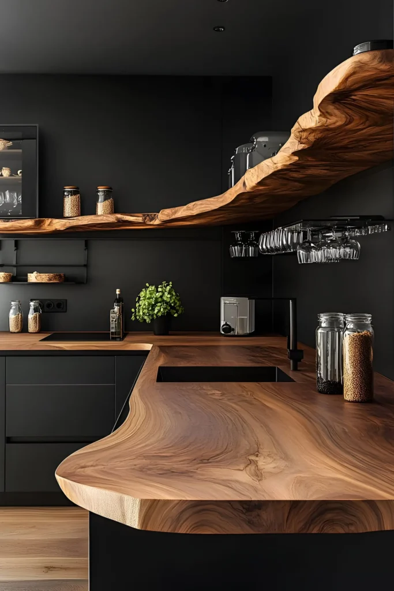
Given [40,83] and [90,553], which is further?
[40,83]

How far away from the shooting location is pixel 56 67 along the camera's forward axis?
3482 millimetres

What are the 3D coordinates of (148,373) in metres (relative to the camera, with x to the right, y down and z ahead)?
(-0.18, 0.30, 2.08)

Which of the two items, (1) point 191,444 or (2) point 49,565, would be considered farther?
(2) point 49,565

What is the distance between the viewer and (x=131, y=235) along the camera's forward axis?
3.67 meters

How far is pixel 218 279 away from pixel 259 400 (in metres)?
2.13

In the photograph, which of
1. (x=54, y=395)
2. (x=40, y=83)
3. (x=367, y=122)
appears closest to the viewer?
(x=367, y=122)

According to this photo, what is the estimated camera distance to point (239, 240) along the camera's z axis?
346cm

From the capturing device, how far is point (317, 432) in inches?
49.2

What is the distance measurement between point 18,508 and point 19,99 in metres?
2.53

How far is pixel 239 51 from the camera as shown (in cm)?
318

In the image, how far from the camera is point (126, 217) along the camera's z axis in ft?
11.0

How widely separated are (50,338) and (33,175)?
3.43 ft

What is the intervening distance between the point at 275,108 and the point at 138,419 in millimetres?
2726

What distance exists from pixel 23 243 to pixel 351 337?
2720mm

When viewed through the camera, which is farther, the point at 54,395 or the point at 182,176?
the point at 182,176

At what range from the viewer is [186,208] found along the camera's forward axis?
2996 millimetres

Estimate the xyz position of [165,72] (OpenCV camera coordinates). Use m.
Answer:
(-0.20, -1.44, 3.56)

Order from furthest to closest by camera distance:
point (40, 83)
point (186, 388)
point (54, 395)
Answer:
point (40, 83), point (54, 395), point (186, 388)

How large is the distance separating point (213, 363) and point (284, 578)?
1.30 m

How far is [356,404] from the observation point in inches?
60.0

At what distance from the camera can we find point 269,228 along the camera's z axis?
3.63 m

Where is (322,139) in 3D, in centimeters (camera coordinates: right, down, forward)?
(33, -41, 145)
